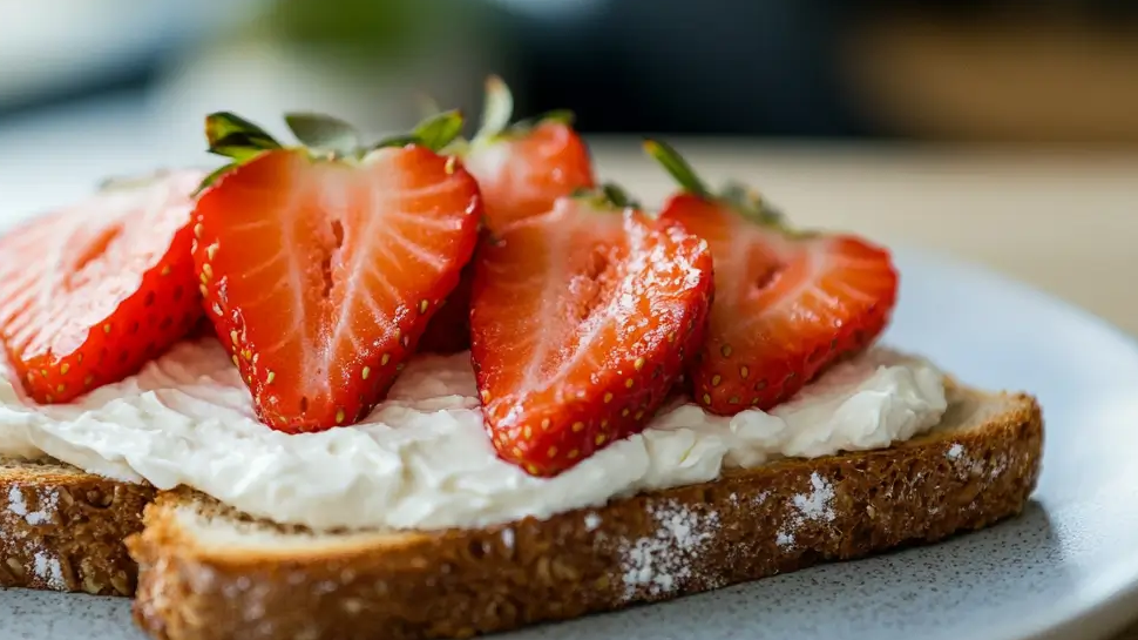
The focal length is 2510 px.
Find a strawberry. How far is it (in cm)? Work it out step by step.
Position in the image: (327, 261)
Edge pixels: (271, 425), (387, 141)
Span in the image = sqrt((387 - 271)^2 + (425 - 141)^2) = 307 px
Physical span: about 3.3 cm
Depth = focal length * physical span / span in the image = 2510 * 3.3 / 307 = 27.0 cm
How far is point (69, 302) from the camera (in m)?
0.28
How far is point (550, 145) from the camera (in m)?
0.30
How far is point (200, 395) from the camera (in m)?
0.27
